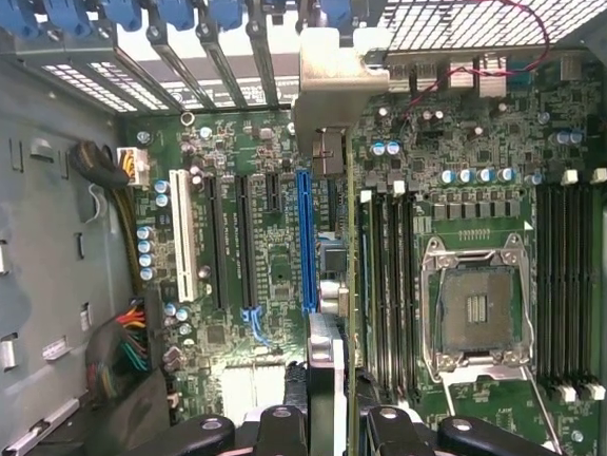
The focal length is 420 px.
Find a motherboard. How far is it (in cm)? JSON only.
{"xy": [474, 238], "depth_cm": 28.6}
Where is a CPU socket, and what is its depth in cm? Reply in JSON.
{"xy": [477, 326], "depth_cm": 29.0}
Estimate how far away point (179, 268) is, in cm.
27.2
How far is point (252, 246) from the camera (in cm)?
28.3
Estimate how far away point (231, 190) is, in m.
0.28
